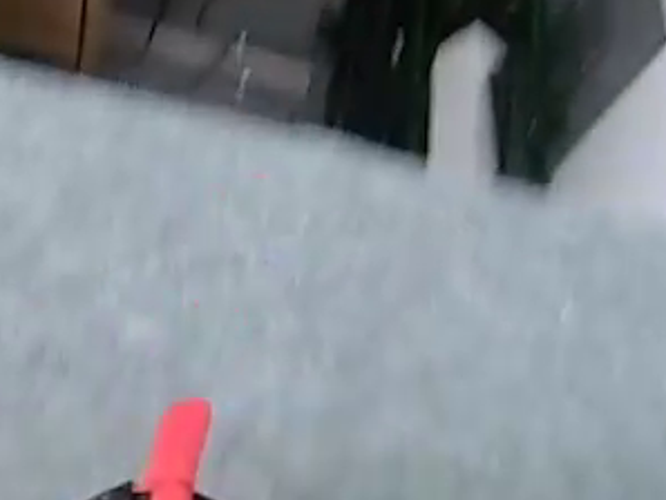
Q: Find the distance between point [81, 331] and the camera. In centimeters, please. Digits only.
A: 35.0
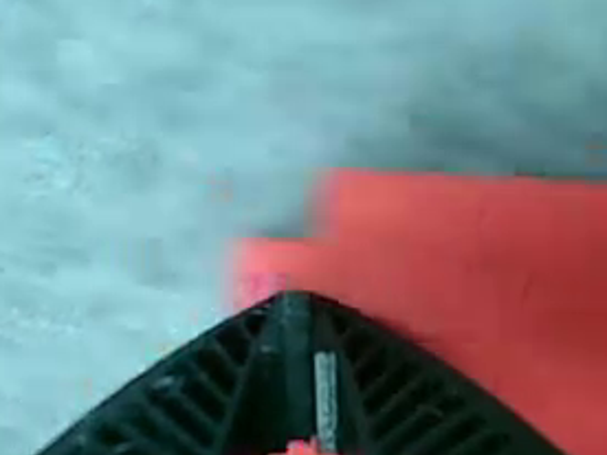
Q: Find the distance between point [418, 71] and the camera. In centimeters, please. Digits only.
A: 11.4
